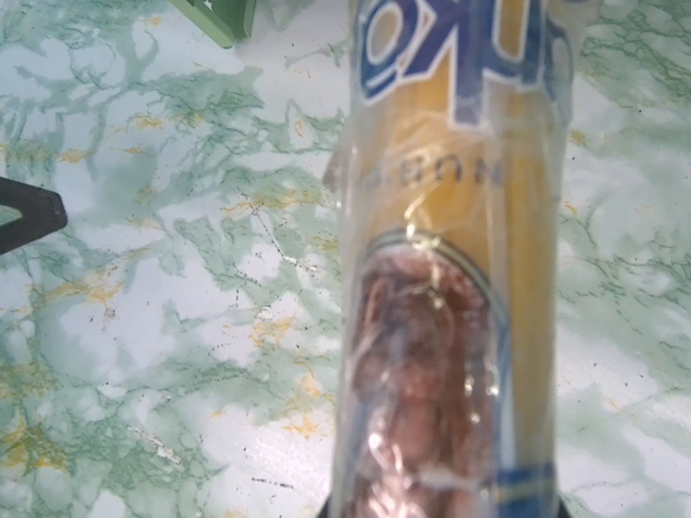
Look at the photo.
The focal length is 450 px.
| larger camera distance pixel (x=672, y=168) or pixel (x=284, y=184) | Pixel (x=284, y=184) |
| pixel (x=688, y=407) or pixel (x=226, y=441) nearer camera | Pixel (x=688, y=407) |
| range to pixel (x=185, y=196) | 332 mm |
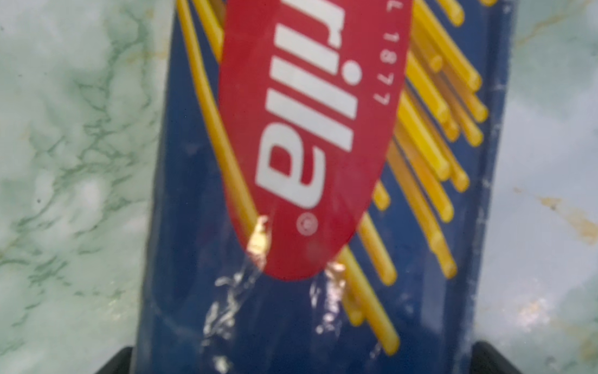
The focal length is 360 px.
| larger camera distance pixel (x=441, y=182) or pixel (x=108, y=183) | Pixel (x=108, y=183) |
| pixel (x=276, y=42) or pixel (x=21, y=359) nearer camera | Pixel (x=276, y=42) |
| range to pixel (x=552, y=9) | 94 mm |
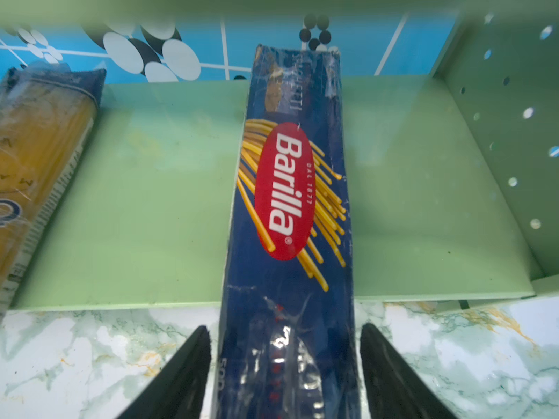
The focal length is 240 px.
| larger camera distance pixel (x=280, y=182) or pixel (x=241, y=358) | Pixel (x=280, y=182) |
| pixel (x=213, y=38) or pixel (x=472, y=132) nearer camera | Pixel (x=472, y=132) |
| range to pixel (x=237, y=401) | 84 mm |
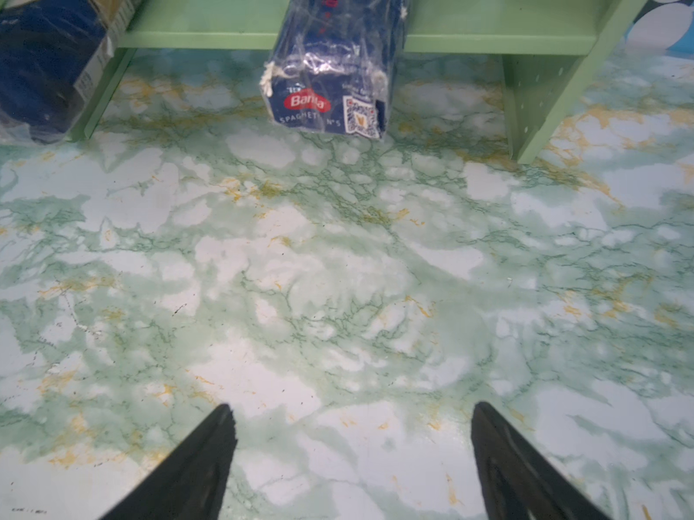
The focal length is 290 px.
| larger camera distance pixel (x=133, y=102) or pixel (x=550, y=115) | Pixel (x=133, y=102) |
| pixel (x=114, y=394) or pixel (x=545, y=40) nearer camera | Pixel (x=545, y=40) |
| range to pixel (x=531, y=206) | 282 mm |
